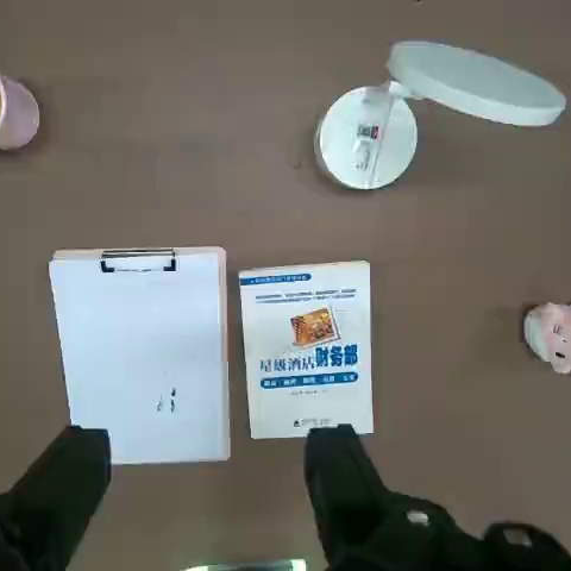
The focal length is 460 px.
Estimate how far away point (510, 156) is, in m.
0.584
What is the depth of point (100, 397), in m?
0.633
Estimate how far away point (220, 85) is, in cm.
55.5
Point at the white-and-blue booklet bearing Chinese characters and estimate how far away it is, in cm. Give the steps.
Position in the image: (307, 347)
Opposite edges: (244, 354), (372, 346)
Span in pixels = √((372 - 244)² + (354 - 346)²) = 128 px
Actual span ≈ 17.1 cm
Depth = focal length × actual span / span in pixels = 460 × 17.1 / 128 = 61.5 cm
